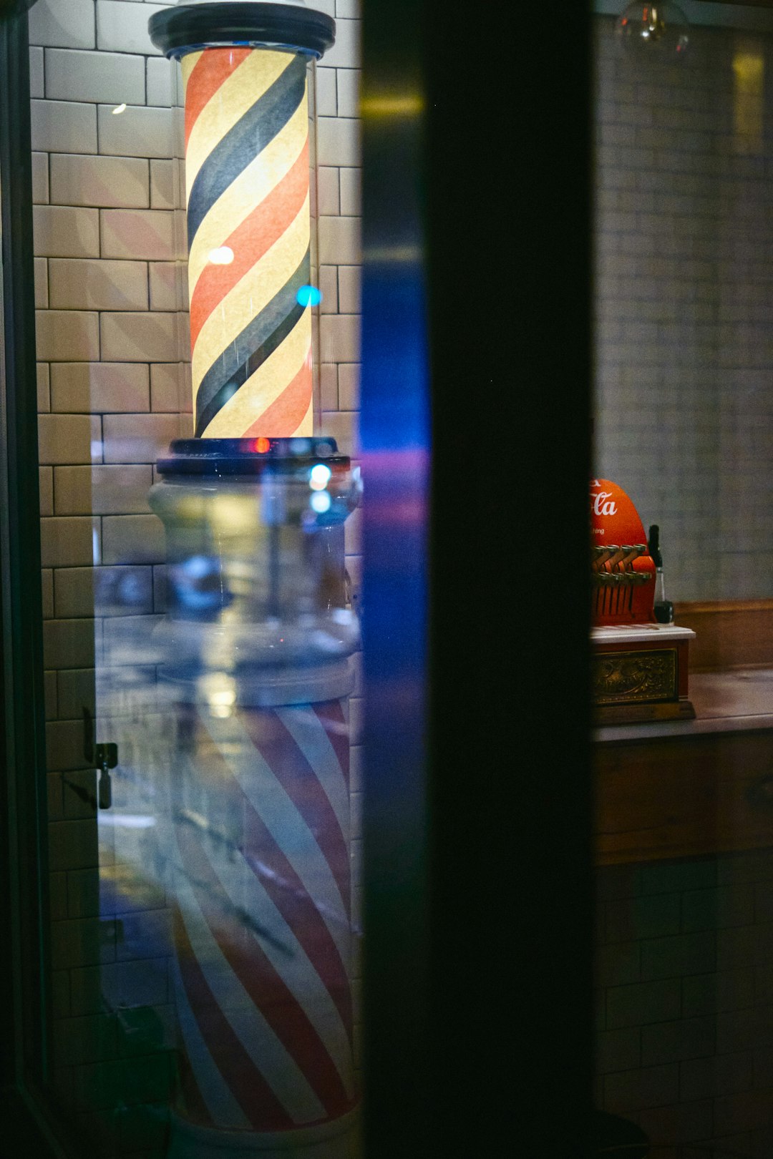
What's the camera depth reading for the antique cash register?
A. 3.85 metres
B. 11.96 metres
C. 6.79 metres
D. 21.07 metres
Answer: A. 3.85 metres
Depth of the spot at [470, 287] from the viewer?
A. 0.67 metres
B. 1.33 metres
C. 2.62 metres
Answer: C. 2.62 metres
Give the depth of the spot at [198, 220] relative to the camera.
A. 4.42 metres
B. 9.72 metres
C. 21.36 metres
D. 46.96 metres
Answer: A. 4.42 metres
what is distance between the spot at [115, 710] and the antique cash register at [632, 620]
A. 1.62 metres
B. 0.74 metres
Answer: A. 1.62 metres
